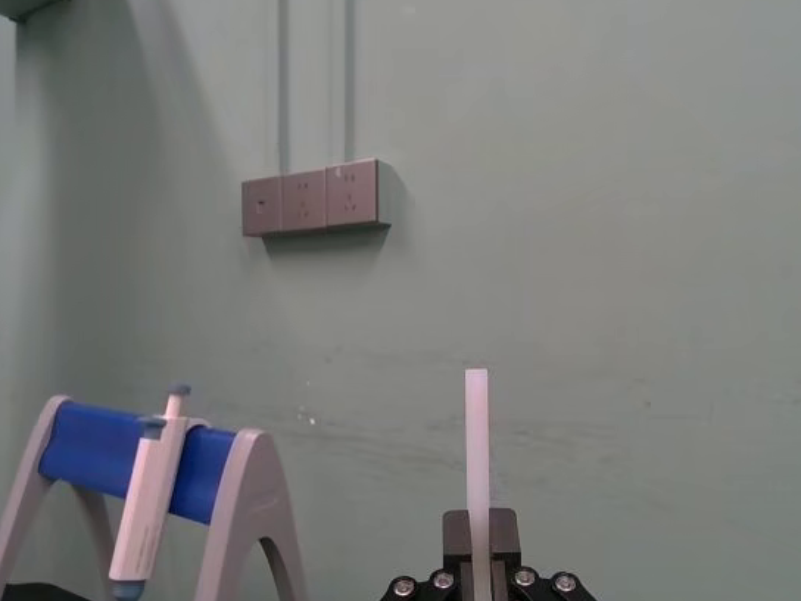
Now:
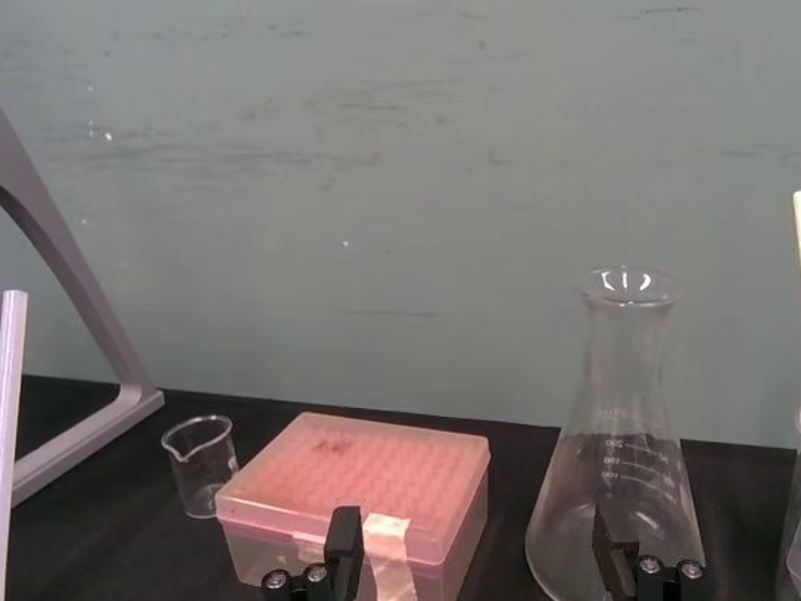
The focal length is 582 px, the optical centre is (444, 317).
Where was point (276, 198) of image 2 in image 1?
[443, 498]
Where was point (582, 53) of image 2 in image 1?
[742, 424]
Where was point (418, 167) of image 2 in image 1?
[579, 496]
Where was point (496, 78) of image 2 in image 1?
[659, 432]
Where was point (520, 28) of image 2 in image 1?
[683, 395]
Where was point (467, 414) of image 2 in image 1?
out of view
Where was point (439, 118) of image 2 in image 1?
[603, 457]
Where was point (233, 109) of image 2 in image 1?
[420, 419]
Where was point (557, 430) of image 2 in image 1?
out of view
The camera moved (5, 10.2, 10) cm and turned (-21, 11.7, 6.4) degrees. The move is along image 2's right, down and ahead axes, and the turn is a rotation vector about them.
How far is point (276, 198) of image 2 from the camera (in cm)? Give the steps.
Match in image 1: (443, 498)
Lens distortion: small
With the camera's turn undone = (443, 498) rotated by (21, -11.7, -6.4) degrees = (332, 286)
Disparity in y = 286 - 198 = 88 px
Pixels from centre = 286 - 317 = -31 px
Depth = (focal length * move down - pixels from centre * move ahead) / disparity = (582 * 10.2 - (-31) * 10) / 88 = (5936.4 - (-310)) / 88 = 6246.4 / 88 = 71.0 cm
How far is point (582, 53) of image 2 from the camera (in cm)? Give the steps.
Match in image 1: (742, 424)
Lens distortion: small
With the camera's turn undone = (742, 424) rotated by (21, -11.7, -6.4) degrees = (603, 183)
Disparity in y = 183 - 53 = 130 px
Pixels from centre = 183 - 317 = -134 px
Depth = (focal length * move down - pixels from centre * move ahead) / disparity = (582 * 10.2 - (-134) * 10) / 130 = (5936.4 - (-1340)) / 130 = 7276.4 / 130 = 56.0 cm
